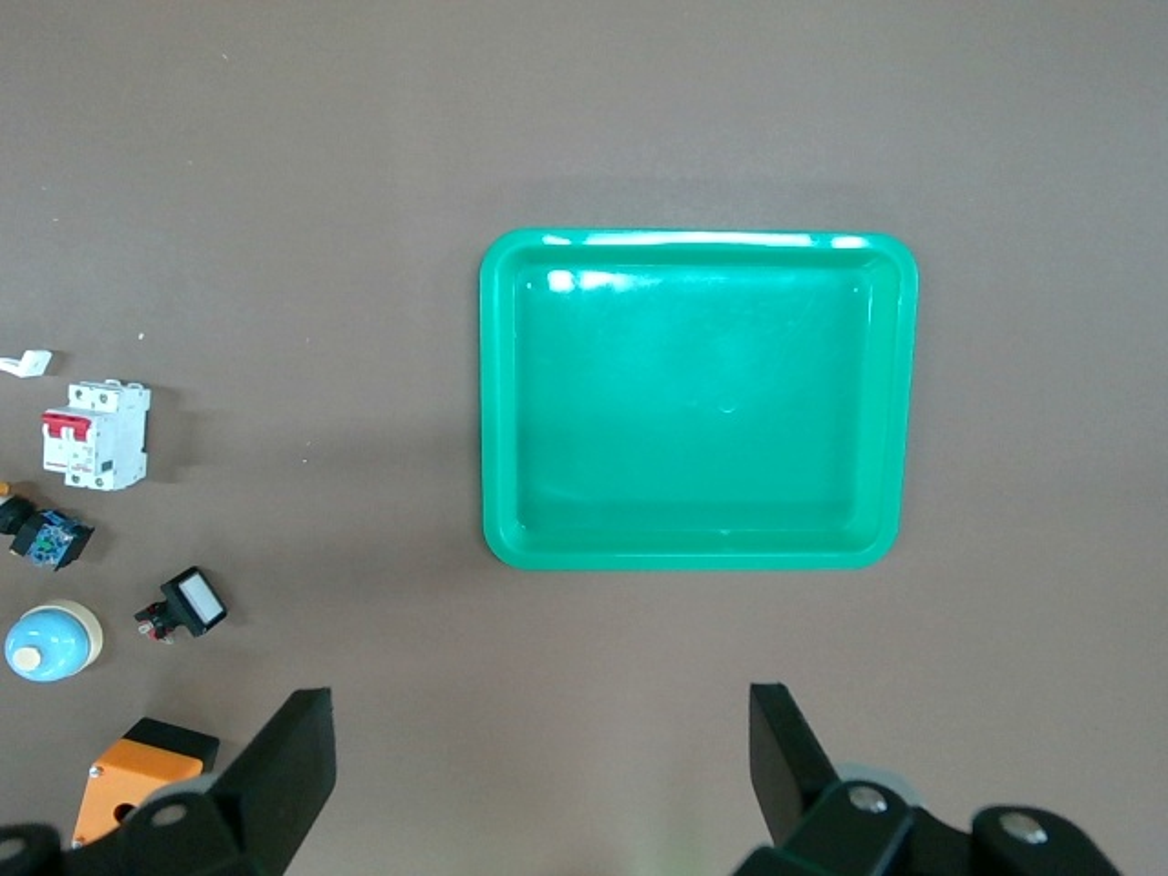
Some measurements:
> Which is physically smaller: the breaker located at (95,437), or the green tray located at (696,391)?
The breaker
> Toward the breaker: must the green tray located at (696,391) shift left or right in the frame?
Left
